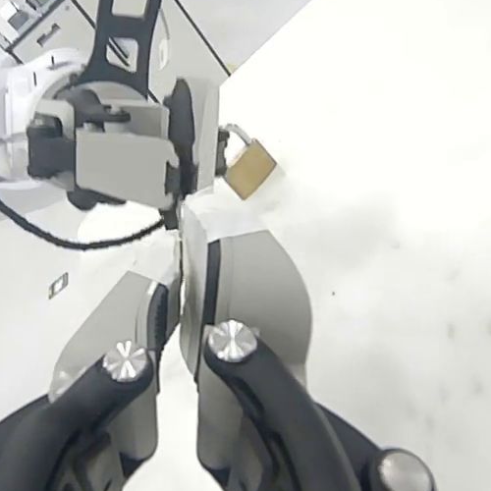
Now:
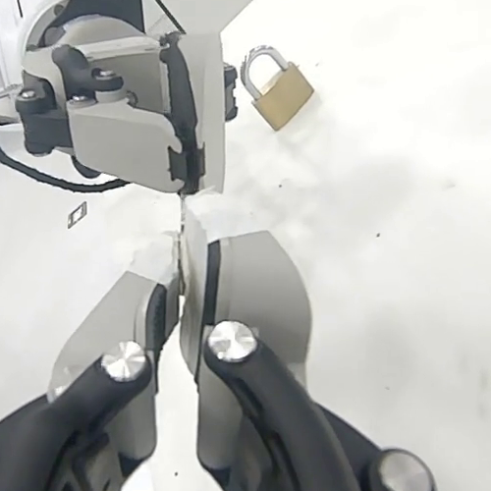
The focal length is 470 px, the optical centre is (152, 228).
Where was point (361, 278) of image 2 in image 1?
[321, 333]
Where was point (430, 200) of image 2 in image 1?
[379, 260]
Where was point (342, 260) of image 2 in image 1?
hidden
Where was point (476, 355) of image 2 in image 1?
[425, 402]
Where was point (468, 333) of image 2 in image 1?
[418, 381]
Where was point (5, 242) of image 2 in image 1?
out of view
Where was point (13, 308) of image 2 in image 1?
out of view
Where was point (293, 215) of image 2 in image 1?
hidden
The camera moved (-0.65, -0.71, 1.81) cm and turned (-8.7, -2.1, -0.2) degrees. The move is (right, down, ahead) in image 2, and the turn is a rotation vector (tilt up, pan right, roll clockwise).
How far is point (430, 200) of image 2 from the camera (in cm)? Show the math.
Same point in image 1: (379, 260)
Lens distortion: small
Without the rotation = (379, 260) rotated by (8.7, 2.1, 0.2) degrees = (401, 189)
Disparity in x = 401 - 430 = -29 px
Pixels from centre = 401 - 152 = 249 px
Depth = (focal length × move right - pixels from centre × move ahead) / disparity = (470 × (-0.65) - 249 × 1.81) / (-29) = (-305.5 - 450.69) / (-29) = -756.19 / (-29) = 26.1 cm
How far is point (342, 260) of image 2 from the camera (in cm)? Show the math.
Same point in image 1: hidden, so can't triangulate
Estimated depth ≈ 27.0 cm
